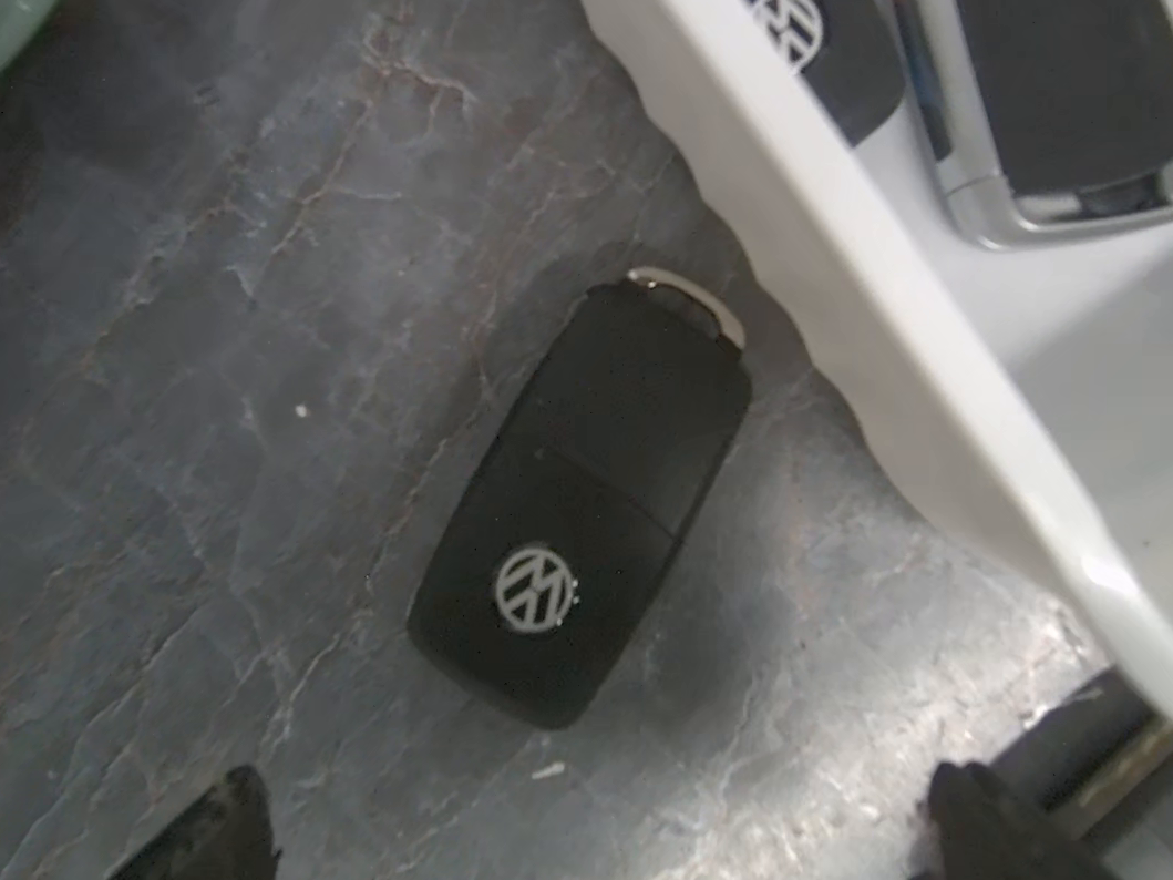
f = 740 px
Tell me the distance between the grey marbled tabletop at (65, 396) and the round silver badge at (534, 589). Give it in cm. 8.7
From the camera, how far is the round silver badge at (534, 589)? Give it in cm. 11.2
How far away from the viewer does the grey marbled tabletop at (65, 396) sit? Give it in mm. 127
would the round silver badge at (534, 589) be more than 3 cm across nope
